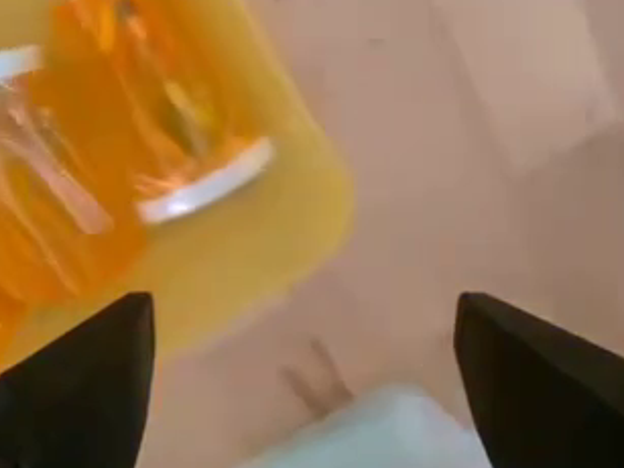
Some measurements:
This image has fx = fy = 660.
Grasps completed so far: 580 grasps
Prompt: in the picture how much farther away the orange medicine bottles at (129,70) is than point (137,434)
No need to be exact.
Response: Around 7 centimeters, I think.

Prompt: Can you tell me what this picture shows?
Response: It's a blurry close-up of shiny orange items with white ends in a yellow container, with a pale bluish object near the bottom and two dark gripper fingers at the lower corners.

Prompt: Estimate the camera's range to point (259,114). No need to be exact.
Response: 22 centimeters, roughly.

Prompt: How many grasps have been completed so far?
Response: So far, 580 grasps have been completed.

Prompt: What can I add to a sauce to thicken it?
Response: A cornstarch slurry.

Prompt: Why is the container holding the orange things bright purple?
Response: It's yellow, not purple.

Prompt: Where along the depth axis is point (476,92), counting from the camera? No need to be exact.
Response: Approximately 24 centimeters.

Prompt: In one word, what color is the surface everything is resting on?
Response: Beige

